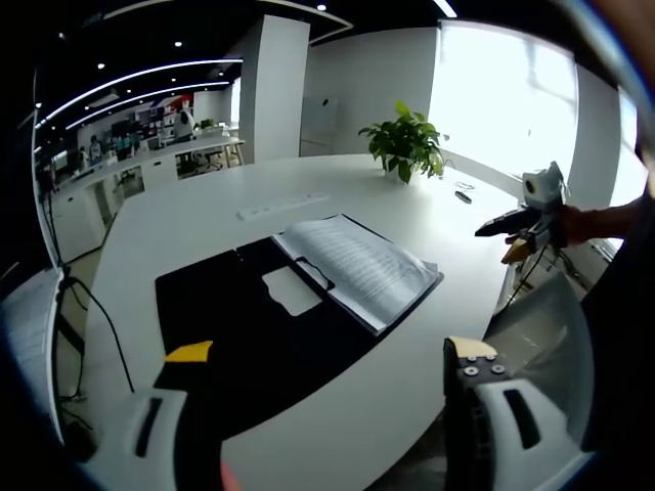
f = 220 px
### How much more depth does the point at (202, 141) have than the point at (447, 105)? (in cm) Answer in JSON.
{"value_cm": 41}

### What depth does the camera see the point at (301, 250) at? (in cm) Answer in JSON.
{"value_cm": 42}

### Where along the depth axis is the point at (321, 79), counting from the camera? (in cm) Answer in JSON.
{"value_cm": 280}

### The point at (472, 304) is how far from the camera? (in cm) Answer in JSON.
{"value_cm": 34}

